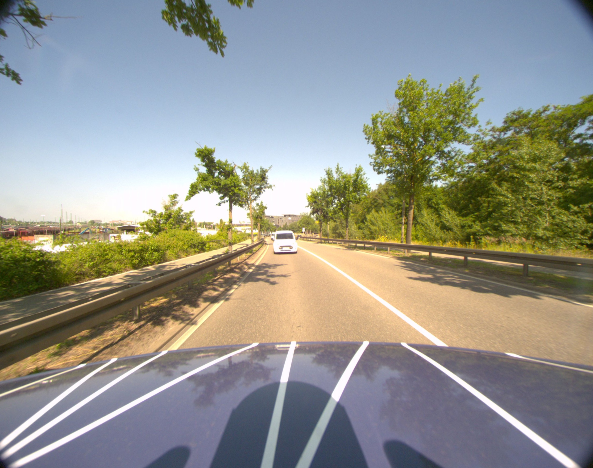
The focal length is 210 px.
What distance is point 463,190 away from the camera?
24760 millimetres

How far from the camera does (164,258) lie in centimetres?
1115

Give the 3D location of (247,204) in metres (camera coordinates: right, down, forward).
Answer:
(-5.47, -3.28, 23.85)

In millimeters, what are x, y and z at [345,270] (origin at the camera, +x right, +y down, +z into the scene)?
(2082, 1574, 9175)

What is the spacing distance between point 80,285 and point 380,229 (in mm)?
30904

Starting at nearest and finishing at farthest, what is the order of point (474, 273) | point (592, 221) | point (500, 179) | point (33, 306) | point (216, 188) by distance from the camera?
point (33, 306), point (474, 273), point (216, 188), point (592, 221), point (500, 179)

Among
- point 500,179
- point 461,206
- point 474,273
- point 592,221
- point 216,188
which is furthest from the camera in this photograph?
point 461,206

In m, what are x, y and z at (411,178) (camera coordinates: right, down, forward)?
(6.57, -3.17, 12.42)

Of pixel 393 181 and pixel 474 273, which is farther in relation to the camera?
pixel 393 181

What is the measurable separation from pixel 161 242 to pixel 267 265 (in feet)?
20.4

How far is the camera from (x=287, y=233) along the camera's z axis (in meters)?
17.3

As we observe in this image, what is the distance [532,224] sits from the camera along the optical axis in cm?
1460

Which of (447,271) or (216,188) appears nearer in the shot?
(447,271)

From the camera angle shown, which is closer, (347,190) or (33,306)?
(33,306)

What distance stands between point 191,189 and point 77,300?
6800mm

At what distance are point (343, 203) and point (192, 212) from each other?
15.3 metres

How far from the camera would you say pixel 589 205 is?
13367mm

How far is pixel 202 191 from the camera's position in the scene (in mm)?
11210

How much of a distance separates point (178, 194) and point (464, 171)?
1990cm

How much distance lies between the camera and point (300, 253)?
17.5 m

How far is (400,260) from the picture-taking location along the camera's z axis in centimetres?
1151

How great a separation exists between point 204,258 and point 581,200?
24123 mm

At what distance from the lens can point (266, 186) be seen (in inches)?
987
